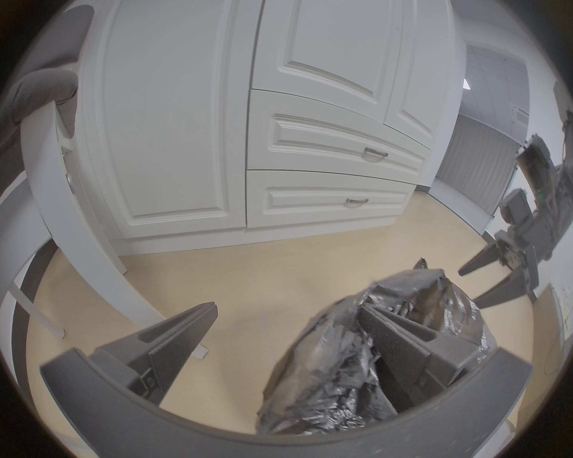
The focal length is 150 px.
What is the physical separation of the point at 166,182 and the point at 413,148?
2.744ft

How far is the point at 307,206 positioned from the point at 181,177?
0.369 m

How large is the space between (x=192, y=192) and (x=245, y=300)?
307mm

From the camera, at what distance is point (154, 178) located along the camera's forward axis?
0.287 meters

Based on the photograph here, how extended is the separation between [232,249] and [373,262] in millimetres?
521

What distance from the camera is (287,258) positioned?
503mm

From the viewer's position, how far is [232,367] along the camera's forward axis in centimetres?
24.3

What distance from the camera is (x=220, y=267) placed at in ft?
1.439

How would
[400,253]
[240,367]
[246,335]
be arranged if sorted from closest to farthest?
[240,367] < [246,335] < [400,253]

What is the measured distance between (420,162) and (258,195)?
72.1 centimetres

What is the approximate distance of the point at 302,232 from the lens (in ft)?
1.880

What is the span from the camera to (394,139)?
0.413 m

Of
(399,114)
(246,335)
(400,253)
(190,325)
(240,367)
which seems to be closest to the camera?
(190,325)

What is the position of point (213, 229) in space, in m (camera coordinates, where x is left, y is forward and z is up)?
(0.215, 0.433, 0.001)

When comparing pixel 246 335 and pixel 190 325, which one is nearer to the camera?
pixel 190 325

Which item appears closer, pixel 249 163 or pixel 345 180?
pixel 249 163

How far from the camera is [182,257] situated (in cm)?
43.7

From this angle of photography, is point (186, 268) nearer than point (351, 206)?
Yes

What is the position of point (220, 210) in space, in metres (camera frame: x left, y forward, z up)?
(0.180, 0.406, 0.053)

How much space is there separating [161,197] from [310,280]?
1.548 feet

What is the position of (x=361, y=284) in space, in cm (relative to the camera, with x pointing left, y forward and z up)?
(-24.6, 45.4, -17.7)

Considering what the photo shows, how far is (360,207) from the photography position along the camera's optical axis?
58.3cm

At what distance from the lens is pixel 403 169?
20.37 inches
